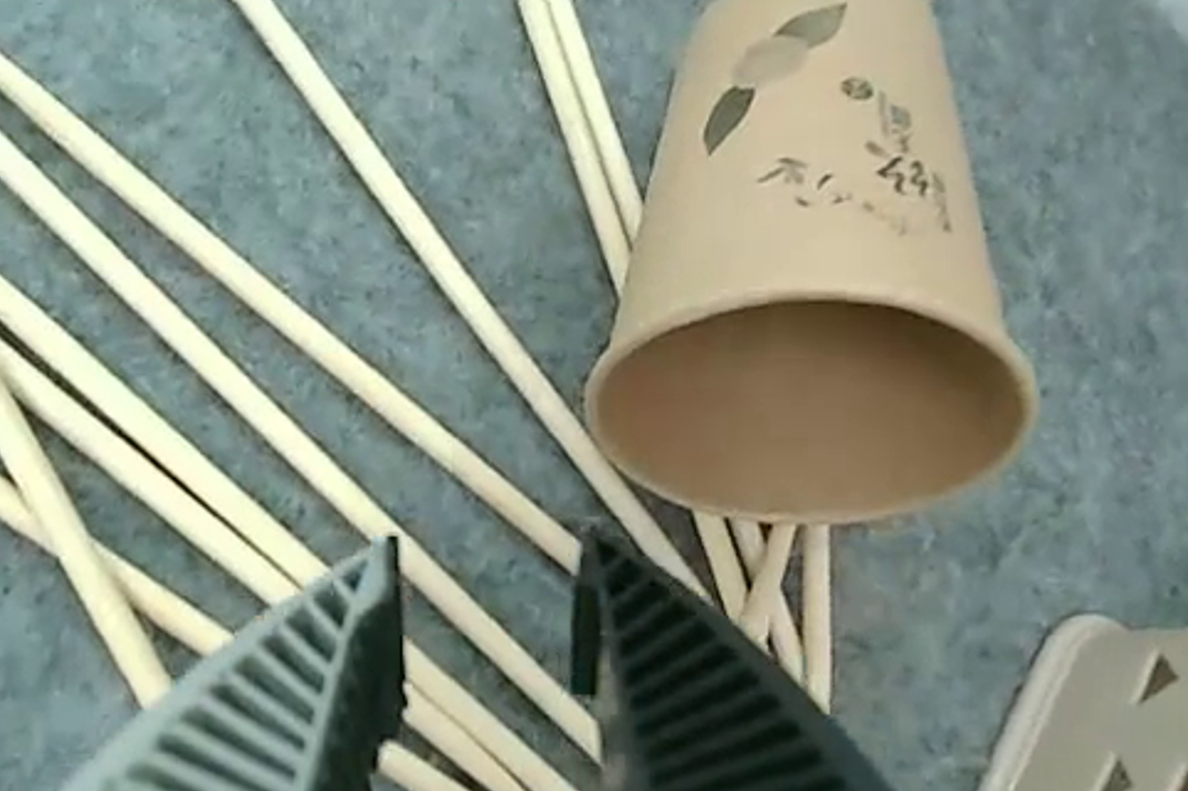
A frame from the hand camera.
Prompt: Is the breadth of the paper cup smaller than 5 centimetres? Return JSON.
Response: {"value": false}

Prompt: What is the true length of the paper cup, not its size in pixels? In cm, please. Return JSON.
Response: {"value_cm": 10.2}

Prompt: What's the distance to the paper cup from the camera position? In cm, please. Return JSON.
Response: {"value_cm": 16.3}

